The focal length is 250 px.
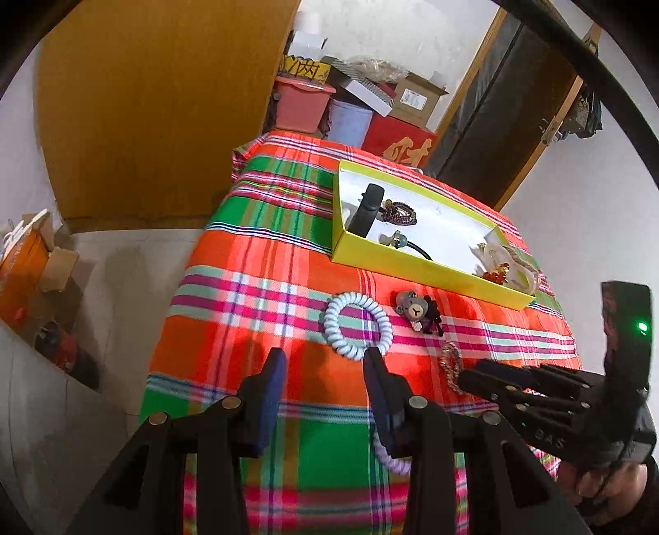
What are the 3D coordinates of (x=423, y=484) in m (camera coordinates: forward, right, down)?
(0.044, 0.023, 0.048)

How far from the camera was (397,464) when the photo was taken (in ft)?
0.41

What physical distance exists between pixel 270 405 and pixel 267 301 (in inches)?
3.80

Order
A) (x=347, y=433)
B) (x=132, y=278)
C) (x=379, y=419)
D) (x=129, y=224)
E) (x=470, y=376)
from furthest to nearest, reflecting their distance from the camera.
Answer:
(x=129, y=224) > (x=132, y=278) > (x=470, y=376) > (x=347, y=433) > (x=379, y=419)

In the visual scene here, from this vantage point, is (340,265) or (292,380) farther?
(340,265)

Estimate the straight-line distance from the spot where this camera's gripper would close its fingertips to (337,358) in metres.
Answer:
0.04

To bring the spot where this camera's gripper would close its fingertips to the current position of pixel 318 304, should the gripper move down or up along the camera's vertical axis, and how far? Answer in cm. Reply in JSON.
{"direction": "up", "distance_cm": 2.2}

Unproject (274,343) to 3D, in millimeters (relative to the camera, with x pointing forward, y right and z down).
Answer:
(156, -33, 35)

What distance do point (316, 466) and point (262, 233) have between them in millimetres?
181

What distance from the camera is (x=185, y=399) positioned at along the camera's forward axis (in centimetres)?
11.6

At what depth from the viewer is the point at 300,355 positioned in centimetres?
15.6

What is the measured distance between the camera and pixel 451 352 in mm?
196

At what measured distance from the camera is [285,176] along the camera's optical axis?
0.914 feet

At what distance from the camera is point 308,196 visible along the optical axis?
0.867 feet

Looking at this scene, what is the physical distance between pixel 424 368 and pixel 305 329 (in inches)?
3.77

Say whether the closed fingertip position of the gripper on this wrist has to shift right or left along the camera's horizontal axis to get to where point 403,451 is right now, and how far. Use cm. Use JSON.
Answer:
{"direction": "right", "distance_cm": 2.5}

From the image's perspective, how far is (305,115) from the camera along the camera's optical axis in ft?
2.52

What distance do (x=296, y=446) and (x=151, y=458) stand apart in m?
0.09

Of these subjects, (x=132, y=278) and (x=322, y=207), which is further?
(x=132, y=278)

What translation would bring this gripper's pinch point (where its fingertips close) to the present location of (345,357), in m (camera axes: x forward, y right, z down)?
(0.034, 0.013, 0.012)

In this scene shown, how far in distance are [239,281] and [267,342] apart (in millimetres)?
50

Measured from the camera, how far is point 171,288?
672 millimetres

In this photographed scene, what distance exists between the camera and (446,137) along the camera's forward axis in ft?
4.75

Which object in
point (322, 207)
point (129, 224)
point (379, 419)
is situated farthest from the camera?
point (129, 224)

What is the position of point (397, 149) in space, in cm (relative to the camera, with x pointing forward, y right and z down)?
(107.5, 34.5, -67.7)

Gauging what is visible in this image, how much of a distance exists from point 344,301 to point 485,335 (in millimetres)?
160

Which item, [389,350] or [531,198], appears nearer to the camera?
[389,350]
